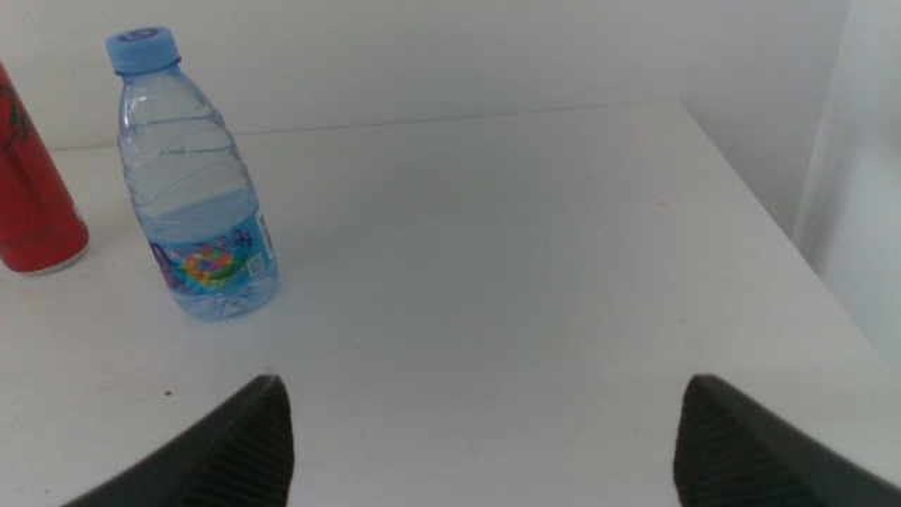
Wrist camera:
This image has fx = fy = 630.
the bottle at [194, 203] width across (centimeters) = 5.9
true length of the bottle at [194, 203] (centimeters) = 16.1
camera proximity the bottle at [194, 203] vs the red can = bottle
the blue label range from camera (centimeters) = 35.8
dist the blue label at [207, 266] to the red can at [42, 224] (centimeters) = 15.7
